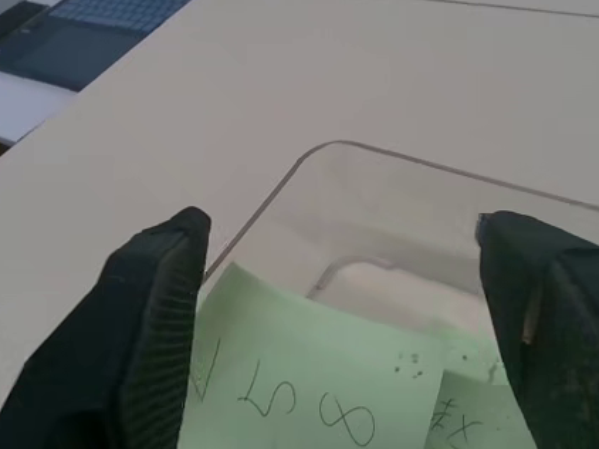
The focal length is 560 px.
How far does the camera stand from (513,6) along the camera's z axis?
323 millimetres

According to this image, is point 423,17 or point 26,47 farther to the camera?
point 26,47

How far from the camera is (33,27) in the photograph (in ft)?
2.629

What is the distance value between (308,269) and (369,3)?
0.207 metres

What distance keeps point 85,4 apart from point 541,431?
89.4 centimetres

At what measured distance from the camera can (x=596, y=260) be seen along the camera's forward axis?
2.89 inches

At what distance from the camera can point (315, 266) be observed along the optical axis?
0.233 m

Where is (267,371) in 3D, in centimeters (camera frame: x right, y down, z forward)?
(-0.9, 4.3, 16.9)

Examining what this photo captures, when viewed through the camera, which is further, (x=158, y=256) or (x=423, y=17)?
(x=423, y=17)

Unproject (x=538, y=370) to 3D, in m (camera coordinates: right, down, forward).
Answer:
(0.033, 0.020, 0.078)

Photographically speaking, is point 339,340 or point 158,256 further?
point 339,340

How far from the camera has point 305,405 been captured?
162mm

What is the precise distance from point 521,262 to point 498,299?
13 millimetres

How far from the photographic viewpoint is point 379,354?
16.7cm

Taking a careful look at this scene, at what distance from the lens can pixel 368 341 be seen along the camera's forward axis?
17.0 centimetres

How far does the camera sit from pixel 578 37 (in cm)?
28.7

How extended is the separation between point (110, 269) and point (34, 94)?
2.289ft

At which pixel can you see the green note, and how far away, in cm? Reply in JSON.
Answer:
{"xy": [304, 401], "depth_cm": 16.2}
